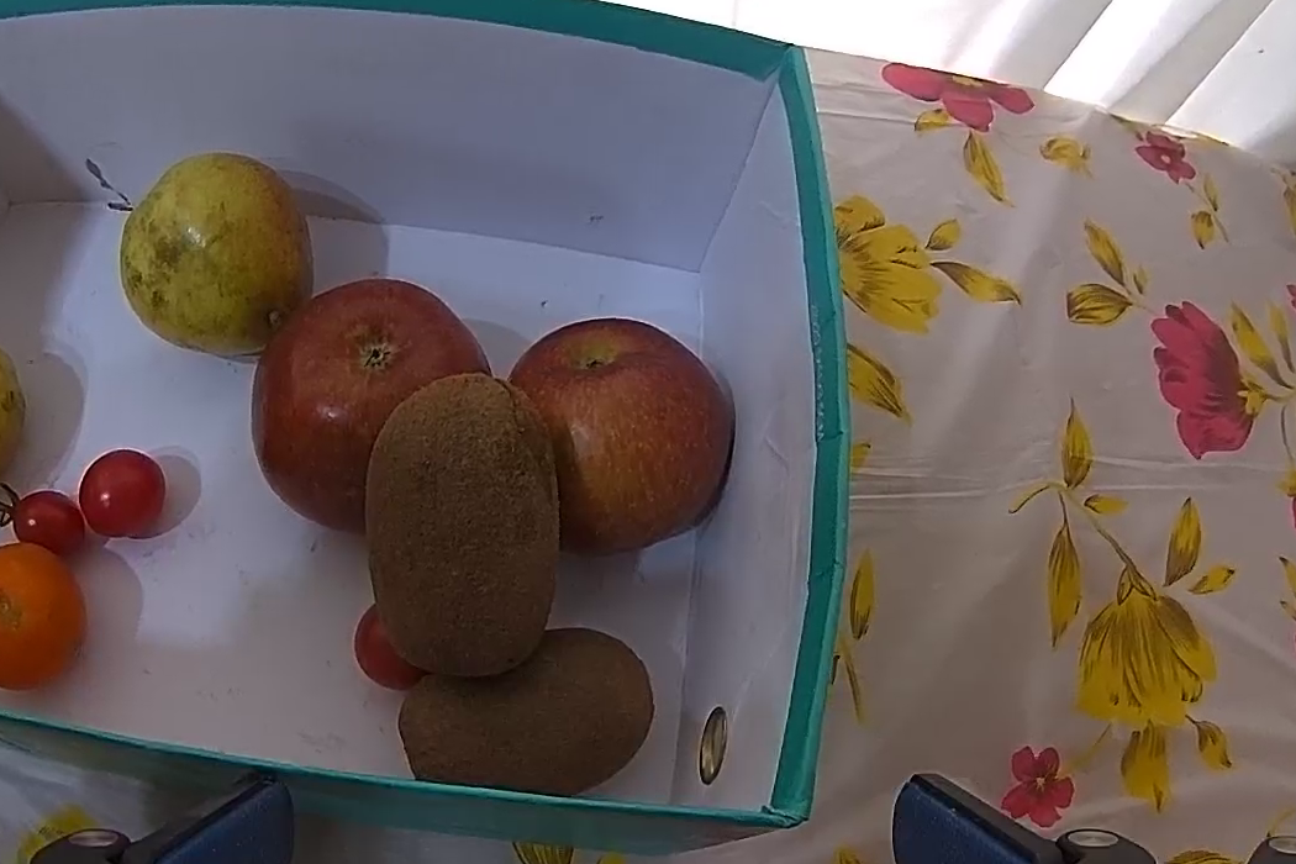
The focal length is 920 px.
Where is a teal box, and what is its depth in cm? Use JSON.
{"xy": [538, 157], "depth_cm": 27.7}
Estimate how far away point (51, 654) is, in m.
0.23
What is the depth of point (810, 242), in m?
0.21
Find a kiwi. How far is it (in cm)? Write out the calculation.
Pixel: (565, 720)
Opposite edges: (412, 770), (649, 679)
Apparent size = √((649 − 412)² + (770 − 679)²) = 254 px
True size ≈ 6.6 cm
Depth = focal length × true size ÷ apparent size = 920 × 6.6 ÷ 254 = 23.9 cm
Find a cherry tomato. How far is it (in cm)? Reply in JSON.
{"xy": [120, 496], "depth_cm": 24.9}
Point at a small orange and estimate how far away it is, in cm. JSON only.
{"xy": [17, 607], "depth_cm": 21.8}
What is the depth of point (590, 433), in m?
0.23
